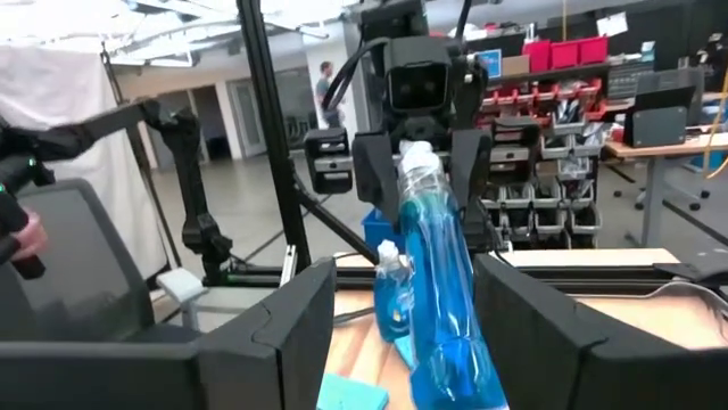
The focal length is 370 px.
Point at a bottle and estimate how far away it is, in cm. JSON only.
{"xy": [393, 272], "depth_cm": 57.7}
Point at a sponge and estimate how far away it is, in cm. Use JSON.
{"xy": [345, 394], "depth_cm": 49.3}
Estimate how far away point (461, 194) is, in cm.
24.7
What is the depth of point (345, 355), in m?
0.589
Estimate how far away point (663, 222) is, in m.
2.716
